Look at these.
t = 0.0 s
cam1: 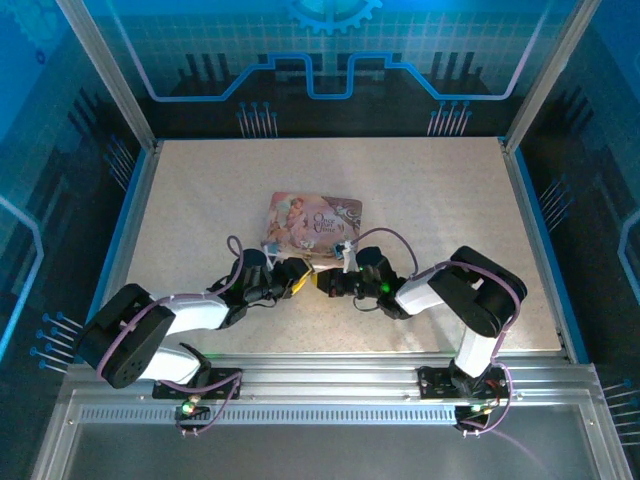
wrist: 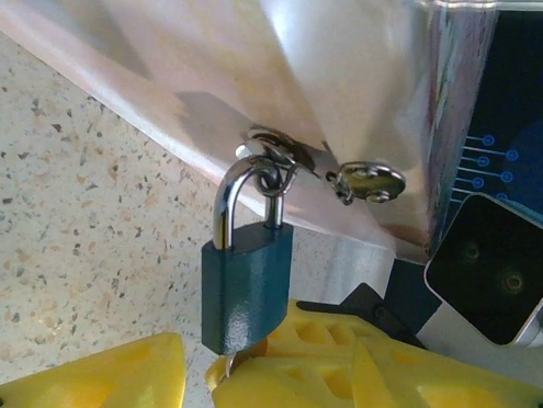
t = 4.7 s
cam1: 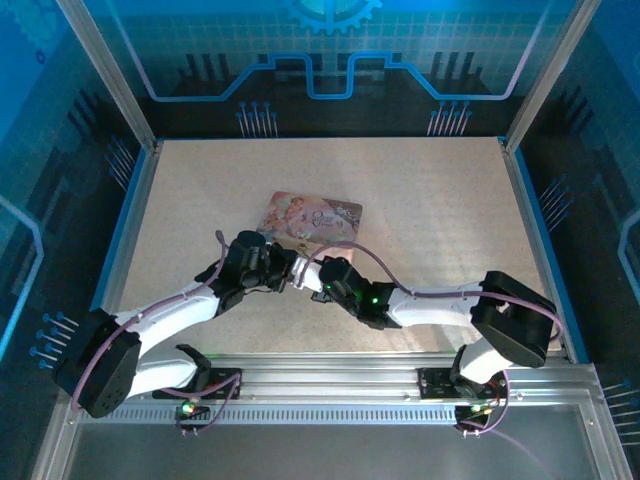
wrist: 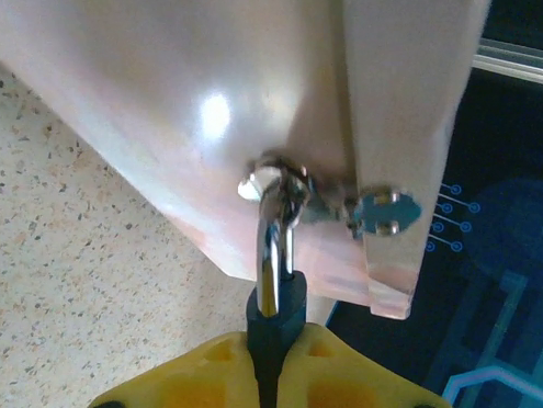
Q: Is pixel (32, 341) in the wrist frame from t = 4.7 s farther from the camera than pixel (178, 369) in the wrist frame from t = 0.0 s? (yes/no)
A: Yes
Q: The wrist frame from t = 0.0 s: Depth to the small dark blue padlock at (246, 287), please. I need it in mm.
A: 93 millimetres
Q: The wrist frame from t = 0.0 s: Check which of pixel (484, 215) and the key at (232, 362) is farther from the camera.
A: Pixel (484, 215)
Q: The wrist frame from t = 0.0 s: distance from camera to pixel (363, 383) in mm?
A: 84 millimetres
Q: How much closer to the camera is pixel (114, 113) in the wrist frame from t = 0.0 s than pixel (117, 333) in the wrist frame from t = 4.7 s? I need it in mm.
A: 109 millimetres
